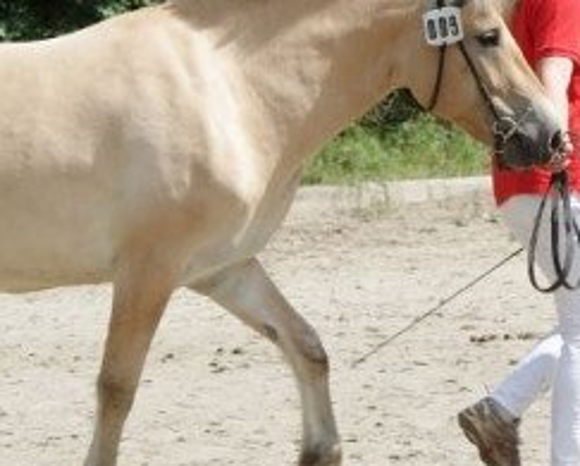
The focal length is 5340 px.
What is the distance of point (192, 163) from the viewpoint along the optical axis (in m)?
16.4

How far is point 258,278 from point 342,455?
3.15 feet

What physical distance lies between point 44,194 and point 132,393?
26.6 inches

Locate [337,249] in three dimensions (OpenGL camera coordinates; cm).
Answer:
(27, -10, -3080)

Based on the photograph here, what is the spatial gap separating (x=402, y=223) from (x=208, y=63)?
16.2 m

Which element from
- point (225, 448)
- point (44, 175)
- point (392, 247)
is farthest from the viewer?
point (392, 247)

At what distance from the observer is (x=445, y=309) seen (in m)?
25.9

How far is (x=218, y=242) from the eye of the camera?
16.5 m

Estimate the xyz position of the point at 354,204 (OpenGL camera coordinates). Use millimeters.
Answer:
(407, 181, -33763)

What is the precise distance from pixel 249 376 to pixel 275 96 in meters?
5.87

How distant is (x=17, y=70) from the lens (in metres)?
16.9

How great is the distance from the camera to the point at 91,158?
16.5 meters

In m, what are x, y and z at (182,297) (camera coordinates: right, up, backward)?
(-0.55, -0.33, -27.14)

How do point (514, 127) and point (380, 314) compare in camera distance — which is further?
point (380, 314)

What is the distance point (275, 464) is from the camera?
19246 mm

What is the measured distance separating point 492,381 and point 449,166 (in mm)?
14022

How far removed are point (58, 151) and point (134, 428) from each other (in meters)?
4.16

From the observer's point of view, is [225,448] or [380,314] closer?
[225,448]

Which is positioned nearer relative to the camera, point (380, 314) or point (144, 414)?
point (144, 414)

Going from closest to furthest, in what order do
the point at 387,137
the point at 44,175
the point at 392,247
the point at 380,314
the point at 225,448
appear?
the point at 44,175, the point at 225,448, the point at 380,314, the point at 392,247, the point at 387,137

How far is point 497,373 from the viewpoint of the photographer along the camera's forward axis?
2242cm

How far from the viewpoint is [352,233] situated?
32235mm

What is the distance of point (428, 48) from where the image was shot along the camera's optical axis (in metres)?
17.0
